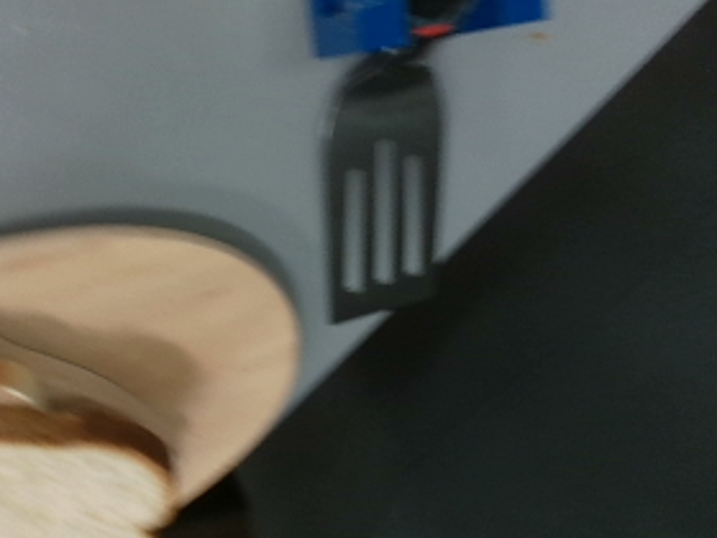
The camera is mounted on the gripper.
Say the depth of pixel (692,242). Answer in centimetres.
Somewhere near 41.0 cm.
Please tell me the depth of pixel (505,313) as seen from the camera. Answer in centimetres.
45.6 cm.
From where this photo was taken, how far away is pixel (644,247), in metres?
0.426 m.
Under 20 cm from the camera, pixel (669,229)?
No.
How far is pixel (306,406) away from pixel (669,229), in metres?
Best guess: 0.248 m.
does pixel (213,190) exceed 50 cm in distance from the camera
No.
